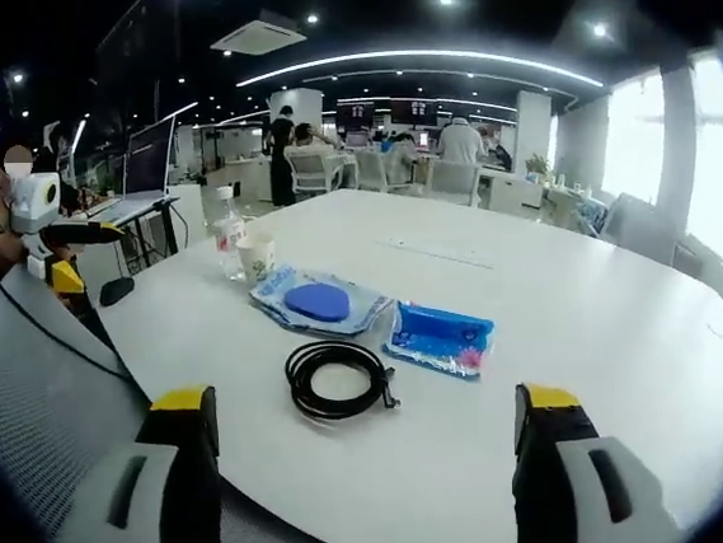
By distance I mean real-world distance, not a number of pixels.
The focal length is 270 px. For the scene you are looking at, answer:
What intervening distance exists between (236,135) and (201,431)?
6.15 metres

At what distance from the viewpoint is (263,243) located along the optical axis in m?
0.47

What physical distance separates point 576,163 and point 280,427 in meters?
5.56

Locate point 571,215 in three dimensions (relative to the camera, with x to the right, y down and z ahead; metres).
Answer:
(2.346, -0.638, 2.290)

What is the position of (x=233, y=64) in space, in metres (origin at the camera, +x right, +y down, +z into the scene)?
(-2.302, -3.701, 3.304)

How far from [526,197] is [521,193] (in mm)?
86

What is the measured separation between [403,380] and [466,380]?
0.08 meters

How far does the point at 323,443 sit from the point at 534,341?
1.053 ft

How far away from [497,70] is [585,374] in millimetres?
5306

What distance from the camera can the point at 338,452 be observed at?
0.671ft

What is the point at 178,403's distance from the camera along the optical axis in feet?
0.25

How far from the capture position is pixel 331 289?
1.429 ft

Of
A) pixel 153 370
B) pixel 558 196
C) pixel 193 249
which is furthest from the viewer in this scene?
pixel 558 196

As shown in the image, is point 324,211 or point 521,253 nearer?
point 521,253

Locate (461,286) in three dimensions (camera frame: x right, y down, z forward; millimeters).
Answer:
(188, 28, 478)

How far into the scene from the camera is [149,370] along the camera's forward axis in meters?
0.26

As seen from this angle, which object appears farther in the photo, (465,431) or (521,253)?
(521,253)

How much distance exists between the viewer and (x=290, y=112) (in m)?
3.36

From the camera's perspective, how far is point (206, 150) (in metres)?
4.59

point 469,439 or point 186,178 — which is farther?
point 186,178

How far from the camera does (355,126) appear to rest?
3.51 m

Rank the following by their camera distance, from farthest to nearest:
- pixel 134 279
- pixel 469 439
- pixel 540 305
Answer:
pixel 134 279 → pixel 540 305 → pixel 469 439

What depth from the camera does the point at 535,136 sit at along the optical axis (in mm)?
4119
